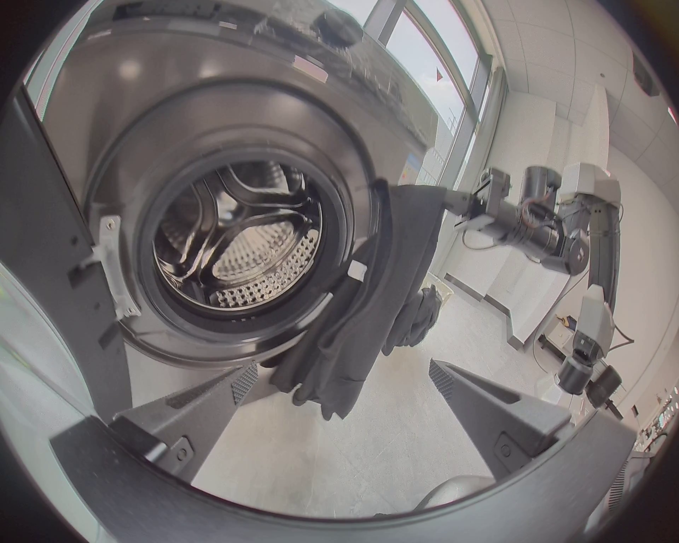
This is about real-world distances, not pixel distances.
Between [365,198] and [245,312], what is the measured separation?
32.0 centimetres

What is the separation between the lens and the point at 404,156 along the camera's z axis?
0.302 metres

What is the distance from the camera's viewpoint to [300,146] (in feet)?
0.649

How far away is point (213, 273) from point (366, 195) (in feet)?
1.574

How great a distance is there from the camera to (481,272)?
1.863 meters

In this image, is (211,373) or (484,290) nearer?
(211,373)

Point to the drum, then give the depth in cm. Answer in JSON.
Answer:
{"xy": [240, 240], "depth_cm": 49.5}

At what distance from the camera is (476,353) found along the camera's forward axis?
1006mm

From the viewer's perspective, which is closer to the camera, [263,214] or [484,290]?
[263,214]

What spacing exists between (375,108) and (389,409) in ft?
2.702

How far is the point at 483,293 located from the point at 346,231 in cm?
238.8

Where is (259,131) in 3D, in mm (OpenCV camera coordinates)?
(-86, -152, 160)

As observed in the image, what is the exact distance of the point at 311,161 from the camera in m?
0.215

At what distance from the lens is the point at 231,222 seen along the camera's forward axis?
1.430 ft

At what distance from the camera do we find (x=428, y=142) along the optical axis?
1.020 feet

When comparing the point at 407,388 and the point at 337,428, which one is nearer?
the point at 337,428

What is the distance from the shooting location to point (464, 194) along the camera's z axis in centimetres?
18.1

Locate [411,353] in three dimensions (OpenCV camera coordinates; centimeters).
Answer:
(37.3, 42.4, 85.7)
